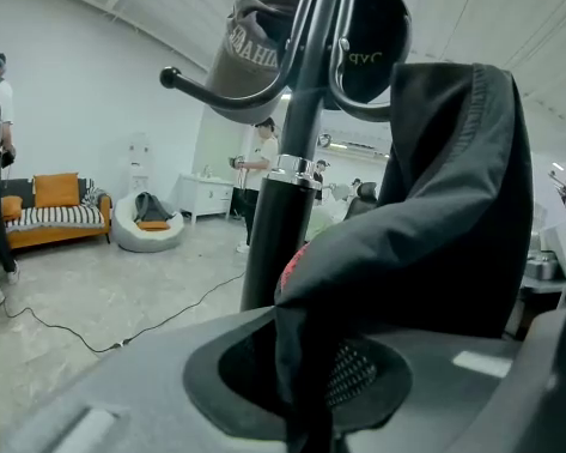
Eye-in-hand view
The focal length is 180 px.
Pixel 306,186 is how far from the camera? In metres, please.
0.138 m
Range to pixel 201,290? In metres, please.
1.425 m
Distance between pixel 176,217 and pixel 281,55 please
In metres, please.
2.553 m
Pixel 176,217 is further than pixel 281,55 by how much? In metres, please.
2.111 m
Please tell me the depth of pixel 305,50 as seen from the camera. In metres, please.
0.119 m
How much greater is the camera distance to pixel 153,173 than to pixel 377,110? In metres, please.
2.140 m
I want to know how far pixel 201,290 is from pixel 306,186. In metres, please.
1.578 m
